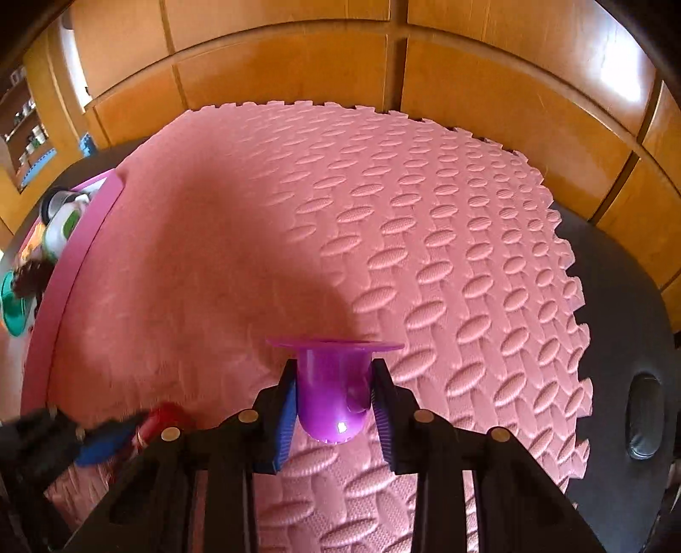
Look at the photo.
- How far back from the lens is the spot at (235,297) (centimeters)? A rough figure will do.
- 15 centimeters
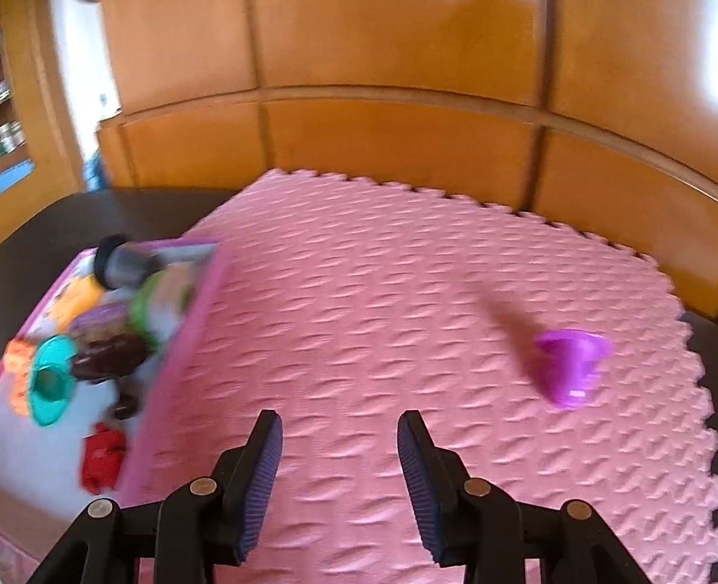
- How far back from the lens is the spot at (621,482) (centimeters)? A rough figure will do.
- 16 centimeters
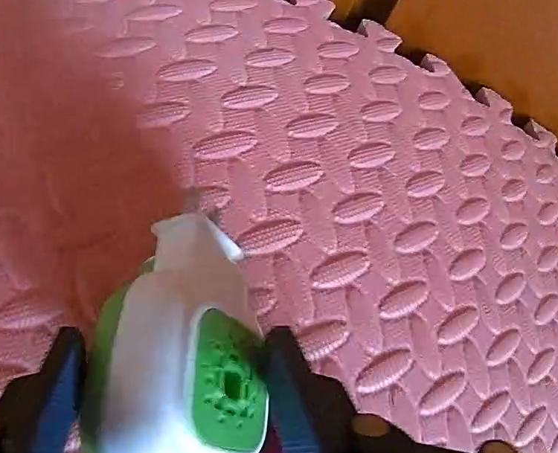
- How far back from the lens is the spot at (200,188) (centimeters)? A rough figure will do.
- 18 centimeters
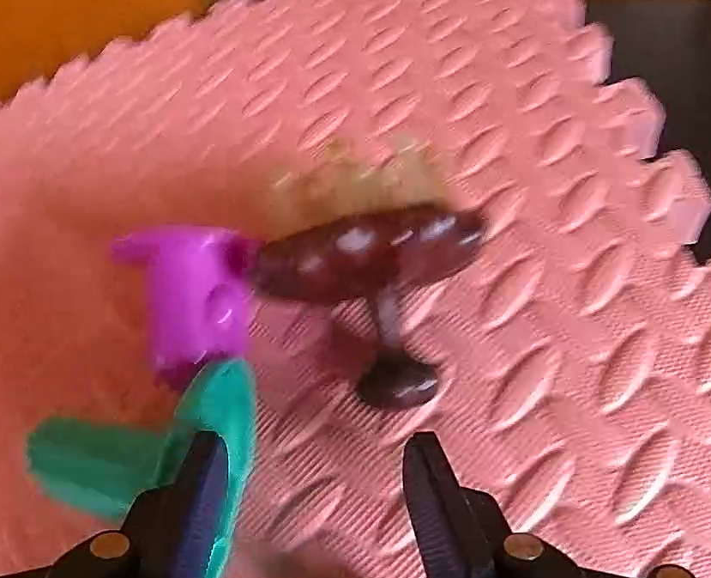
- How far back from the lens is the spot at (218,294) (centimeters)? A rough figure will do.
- 15 centimeters
